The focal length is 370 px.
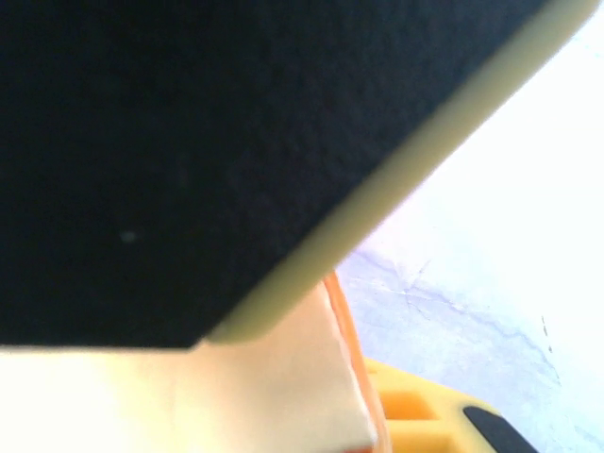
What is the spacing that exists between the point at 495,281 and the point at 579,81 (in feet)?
0.752

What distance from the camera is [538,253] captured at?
0.194m

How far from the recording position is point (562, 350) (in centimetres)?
16.7

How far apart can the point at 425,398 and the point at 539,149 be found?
23.6cm

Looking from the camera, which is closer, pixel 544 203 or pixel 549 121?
pixel 544 203

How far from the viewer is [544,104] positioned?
271mm

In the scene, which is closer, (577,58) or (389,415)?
(389,415)

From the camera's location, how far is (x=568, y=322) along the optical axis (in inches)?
6.91

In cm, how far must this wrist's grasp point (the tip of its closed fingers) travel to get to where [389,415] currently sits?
2.7

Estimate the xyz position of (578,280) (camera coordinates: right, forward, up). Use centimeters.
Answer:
(14.6, 19.0, -2.7)

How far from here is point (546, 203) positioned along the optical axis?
0.216 metres

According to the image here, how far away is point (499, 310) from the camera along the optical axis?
6.75 inches

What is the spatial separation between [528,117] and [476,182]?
9.0 centimetres

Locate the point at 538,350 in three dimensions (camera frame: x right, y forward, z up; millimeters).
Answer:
(108, 165, -55)

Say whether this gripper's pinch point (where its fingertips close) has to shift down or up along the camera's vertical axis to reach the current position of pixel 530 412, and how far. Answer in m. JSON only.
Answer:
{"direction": "down", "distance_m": 0.040}

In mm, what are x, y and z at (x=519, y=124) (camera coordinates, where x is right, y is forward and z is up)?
(152, 251, 71)

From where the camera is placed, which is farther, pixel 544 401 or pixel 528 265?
pixel 528 265

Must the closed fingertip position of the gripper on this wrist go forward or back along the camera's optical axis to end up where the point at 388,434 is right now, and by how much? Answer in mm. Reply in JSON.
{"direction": "back", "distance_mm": 36}

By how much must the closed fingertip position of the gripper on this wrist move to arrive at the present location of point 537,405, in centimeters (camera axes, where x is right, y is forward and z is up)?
(9.7, 5.9, -3.8)

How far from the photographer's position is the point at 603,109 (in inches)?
11.13

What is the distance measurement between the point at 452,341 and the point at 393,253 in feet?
0.151

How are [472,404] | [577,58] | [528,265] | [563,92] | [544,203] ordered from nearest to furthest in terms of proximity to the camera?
[472,404] → [528,265] → [544,203] → [563,92] → [577,58]

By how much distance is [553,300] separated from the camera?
18.0cm

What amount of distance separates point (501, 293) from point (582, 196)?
10.4 centimetres

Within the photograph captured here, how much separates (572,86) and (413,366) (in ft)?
0.917

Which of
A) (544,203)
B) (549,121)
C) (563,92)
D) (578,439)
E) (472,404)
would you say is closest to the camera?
(472,404)

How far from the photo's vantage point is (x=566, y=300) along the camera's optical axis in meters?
0.182
